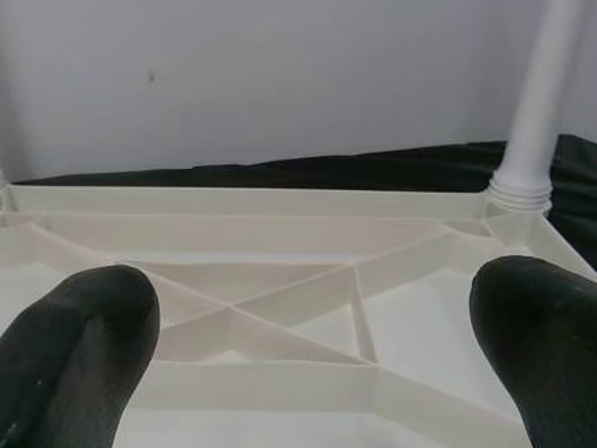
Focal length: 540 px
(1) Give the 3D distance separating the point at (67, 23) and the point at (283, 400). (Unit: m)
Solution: About 0.413 metres.
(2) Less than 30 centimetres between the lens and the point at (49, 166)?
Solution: No
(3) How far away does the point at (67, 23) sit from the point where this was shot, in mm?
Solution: I'd say 501 millimetres.
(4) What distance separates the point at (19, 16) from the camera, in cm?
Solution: It's roughly 48.4 centimetres from the lens.
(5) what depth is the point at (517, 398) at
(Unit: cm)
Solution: Approximately 9.2 centimetres.
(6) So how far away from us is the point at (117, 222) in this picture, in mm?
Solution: Roughly 434 millimetres.
